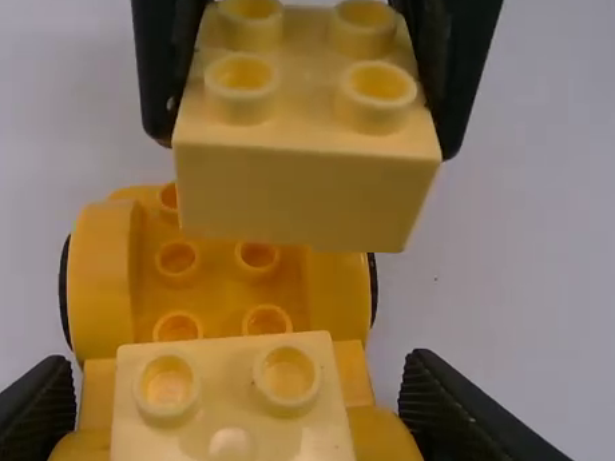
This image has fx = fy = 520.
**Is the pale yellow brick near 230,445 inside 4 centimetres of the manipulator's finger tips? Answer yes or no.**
yes

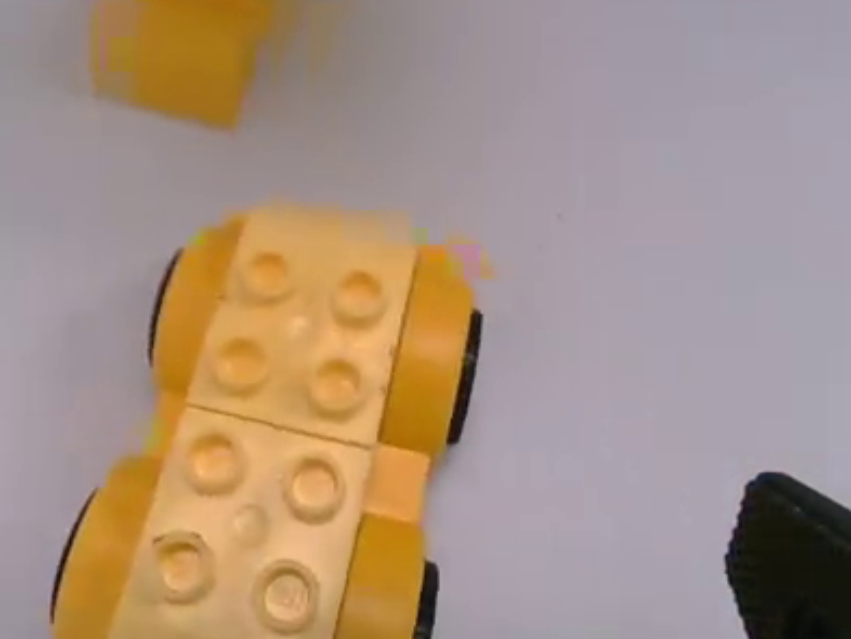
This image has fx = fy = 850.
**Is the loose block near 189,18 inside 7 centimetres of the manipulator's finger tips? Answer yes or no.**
no

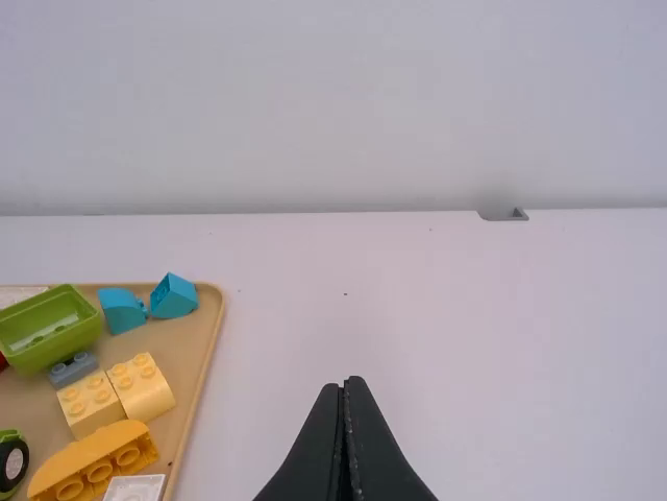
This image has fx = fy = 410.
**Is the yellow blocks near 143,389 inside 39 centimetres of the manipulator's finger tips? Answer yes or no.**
yes

